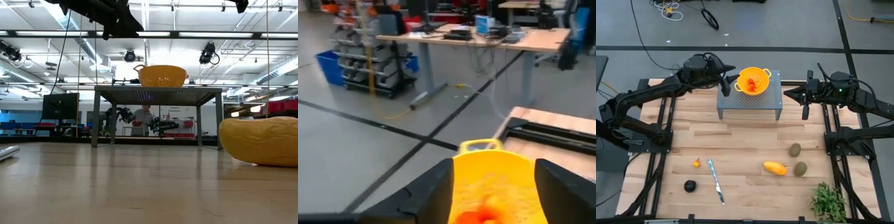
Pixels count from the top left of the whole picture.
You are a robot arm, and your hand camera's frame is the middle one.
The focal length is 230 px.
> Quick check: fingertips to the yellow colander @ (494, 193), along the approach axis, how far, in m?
0.149 m from the fingertips.
